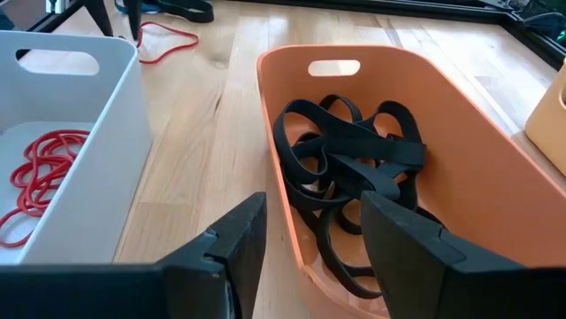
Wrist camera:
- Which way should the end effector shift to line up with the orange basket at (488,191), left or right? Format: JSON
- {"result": "right"}
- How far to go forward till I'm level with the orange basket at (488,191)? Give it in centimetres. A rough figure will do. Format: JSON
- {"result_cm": 8}
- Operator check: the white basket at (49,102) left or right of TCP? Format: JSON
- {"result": "left"}
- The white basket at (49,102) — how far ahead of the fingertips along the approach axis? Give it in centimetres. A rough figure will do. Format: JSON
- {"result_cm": 15}
